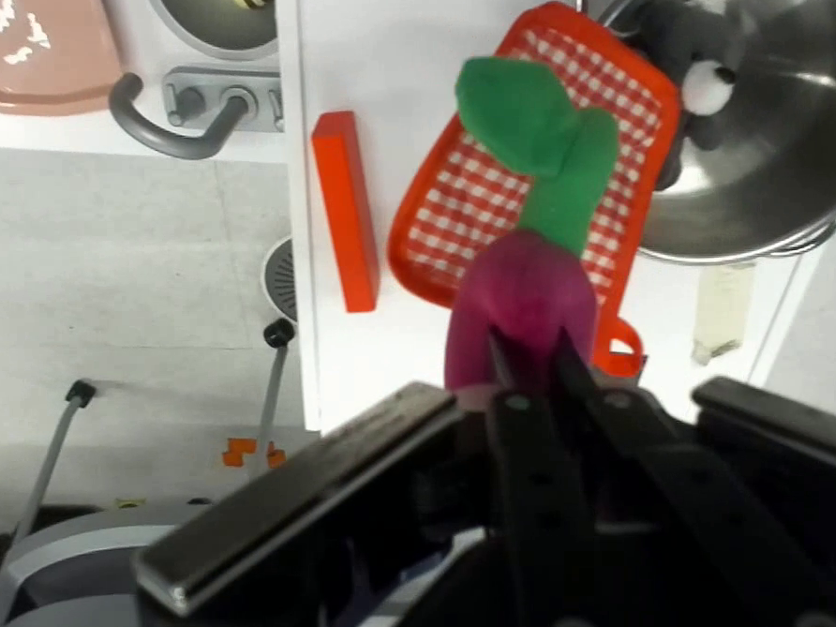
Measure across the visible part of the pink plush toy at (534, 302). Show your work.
Real size ≈ 3.8 cm
Edge pixels: (447, 338), (588, 280)
Apparent size = √((588 − 447)² + (338 − 280)²) = 152 px
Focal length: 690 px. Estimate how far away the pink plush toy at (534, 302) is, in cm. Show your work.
Distance = focal length × real size / apparent size = 690 × 3.8 / 152 = 17.2 cm
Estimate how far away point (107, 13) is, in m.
0.645
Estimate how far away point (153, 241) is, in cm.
136.2
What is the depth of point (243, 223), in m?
1.312
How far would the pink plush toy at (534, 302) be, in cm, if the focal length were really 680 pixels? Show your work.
Distance = focal length × real size / apparent size = 680 × 3.8 / 152 = 17.0 cm
